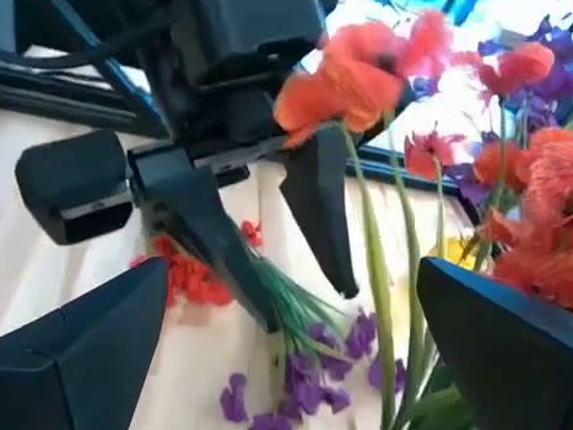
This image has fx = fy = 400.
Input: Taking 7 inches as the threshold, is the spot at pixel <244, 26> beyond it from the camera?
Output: No.
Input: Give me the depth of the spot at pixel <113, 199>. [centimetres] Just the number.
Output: 16.3
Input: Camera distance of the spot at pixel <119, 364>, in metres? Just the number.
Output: 0.076
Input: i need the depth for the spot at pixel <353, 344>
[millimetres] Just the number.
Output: 393
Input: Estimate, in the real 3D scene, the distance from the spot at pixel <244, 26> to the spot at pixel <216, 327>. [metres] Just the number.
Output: 0.307
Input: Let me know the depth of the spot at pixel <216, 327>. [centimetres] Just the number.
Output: 38.2
